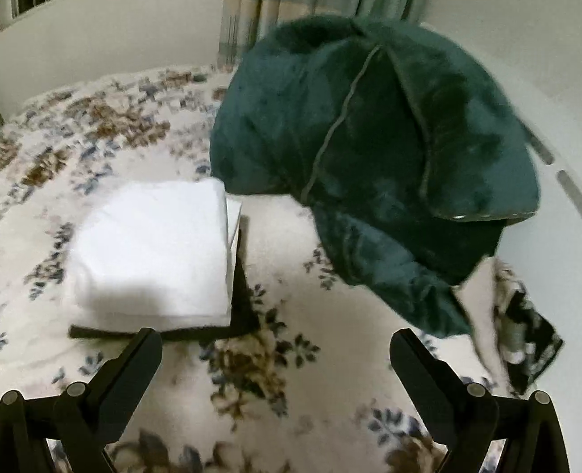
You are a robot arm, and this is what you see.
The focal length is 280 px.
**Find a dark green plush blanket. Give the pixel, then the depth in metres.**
375,171, 0.500 meters

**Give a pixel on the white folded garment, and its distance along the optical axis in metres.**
156,252, 0.333 meters

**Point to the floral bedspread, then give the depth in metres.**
254,372, 0.358 meters

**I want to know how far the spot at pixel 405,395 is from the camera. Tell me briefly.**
The spot at pixel 405,395 has a depth from the camera of 0.364 meters.

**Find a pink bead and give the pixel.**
I don't see any pink bead in this image.

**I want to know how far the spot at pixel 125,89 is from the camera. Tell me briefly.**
Measured from the camera, the spot at pixel 125,89 is 0.757 meters away.

